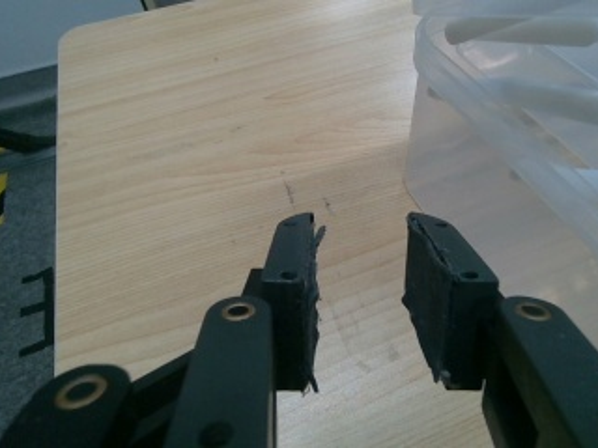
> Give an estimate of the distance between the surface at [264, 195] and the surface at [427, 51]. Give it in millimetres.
131 millimetres.
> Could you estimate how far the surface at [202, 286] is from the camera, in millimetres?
234 millimetres.
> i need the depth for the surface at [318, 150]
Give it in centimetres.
28.7 centimetres.
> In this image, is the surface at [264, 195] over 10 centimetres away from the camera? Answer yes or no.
Yes.
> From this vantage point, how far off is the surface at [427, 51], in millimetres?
189 millimetres.
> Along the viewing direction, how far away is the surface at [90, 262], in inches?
9.8 inches.
